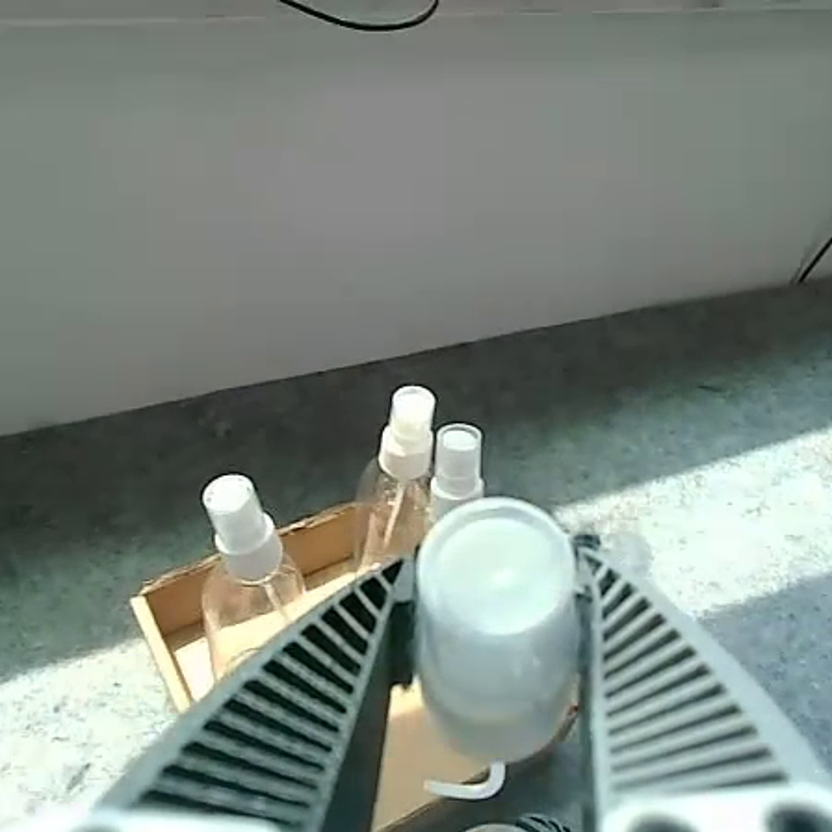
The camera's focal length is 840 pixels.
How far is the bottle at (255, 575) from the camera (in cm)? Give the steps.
True span ≈ 3.8 cm
Edges: (208, 575), (301, 575)
Span in pixels = 301 − 208 = 93 px
Depth = focal length × true span ÷ span in pixels = 840 × 3.8 ÷ 93 = 34.3 cm
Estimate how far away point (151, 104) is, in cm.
39.6
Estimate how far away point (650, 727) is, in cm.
9.3
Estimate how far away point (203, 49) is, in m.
0.39
